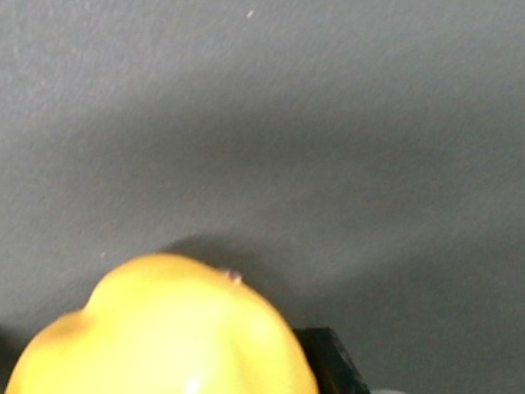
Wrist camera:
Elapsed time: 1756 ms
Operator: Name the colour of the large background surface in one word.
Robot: Grey
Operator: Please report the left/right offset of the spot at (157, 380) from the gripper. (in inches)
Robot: 0.2 right
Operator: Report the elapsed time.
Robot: 1756 ms
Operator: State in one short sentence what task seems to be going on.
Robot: The gripper may be handling or approaching a rounded yellow object, but the exact task is unclear.
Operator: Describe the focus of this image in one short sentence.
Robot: The image is soft and somewhat blurry.
